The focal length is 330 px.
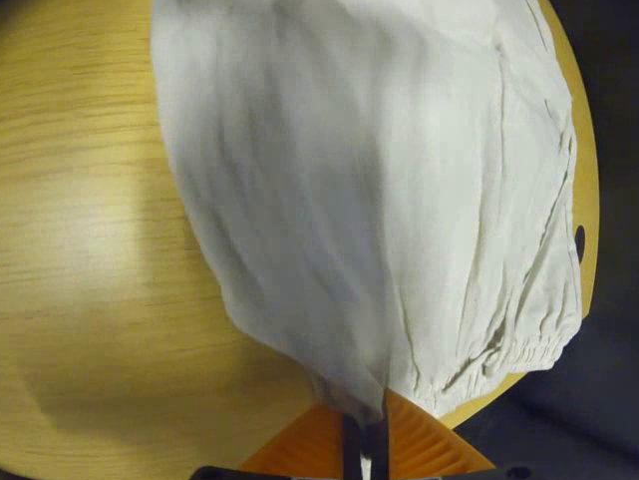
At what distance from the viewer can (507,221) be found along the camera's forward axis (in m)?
0.19

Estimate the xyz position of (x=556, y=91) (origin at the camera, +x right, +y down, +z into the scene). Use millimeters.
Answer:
(246, -189, 235)

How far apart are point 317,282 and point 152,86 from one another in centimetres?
11.2

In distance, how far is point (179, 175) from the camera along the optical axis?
0.350 feet

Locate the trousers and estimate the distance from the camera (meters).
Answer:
(360,146), 0.132 meters

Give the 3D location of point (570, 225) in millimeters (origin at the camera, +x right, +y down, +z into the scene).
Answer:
(251, -21, 247)

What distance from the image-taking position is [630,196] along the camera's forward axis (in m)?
0.31

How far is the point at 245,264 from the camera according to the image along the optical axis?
0.12 meters

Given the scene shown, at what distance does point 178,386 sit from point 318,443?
6.2 cm

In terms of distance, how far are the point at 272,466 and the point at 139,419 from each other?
0.07 metres

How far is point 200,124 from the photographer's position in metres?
0.11

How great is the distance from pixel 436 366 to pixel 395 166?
0.411 ft

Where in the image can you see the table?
[51,265]

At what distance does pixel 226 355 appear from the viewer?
0.392 ft

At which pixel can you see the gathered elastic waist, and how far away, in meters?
(519,351), 0.199 meters

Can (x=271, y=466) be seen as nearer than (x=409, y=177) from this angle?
Yes

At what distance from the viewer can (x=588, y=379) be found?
0.36 meters

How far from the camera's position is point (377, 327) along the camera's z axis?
0.14 m

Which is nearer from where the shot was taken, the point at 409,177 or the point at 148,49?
the point at 148,49
